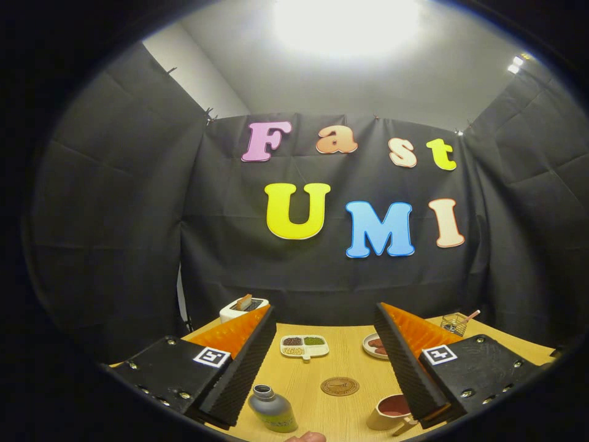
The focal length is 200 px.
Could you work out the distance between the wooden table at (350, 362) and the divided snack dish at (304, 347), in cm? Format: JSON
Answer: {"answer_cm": 16.4}
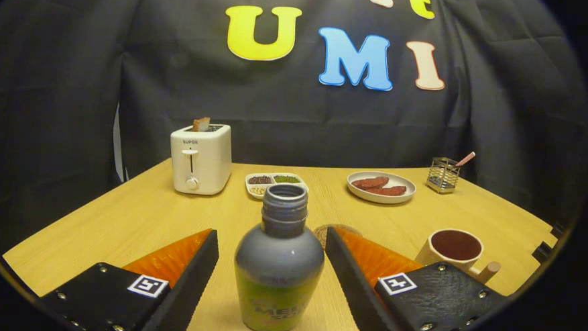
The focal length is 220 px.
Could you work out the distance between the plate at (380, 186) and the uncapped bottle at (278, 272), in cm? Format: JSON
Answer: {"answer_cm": 51.4}
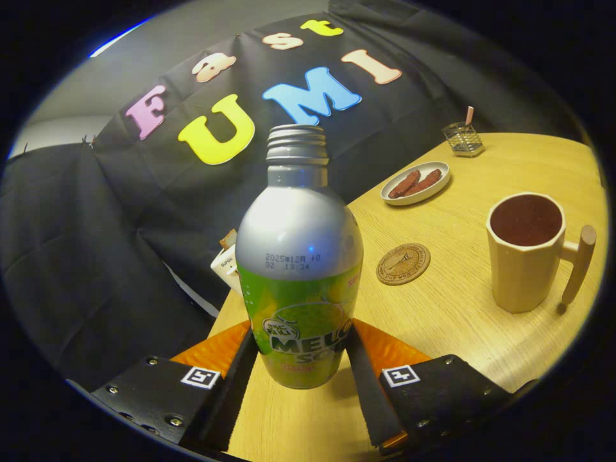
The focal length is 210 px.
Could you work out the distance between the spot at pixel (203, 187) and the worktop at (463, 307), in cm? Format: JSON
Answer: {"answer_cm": 87.3}
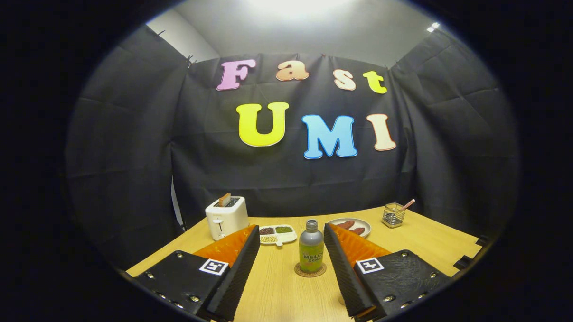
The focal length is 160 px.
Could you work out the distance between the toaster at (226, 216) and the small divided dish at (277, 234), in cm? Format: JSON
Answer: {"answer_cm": 21.8}
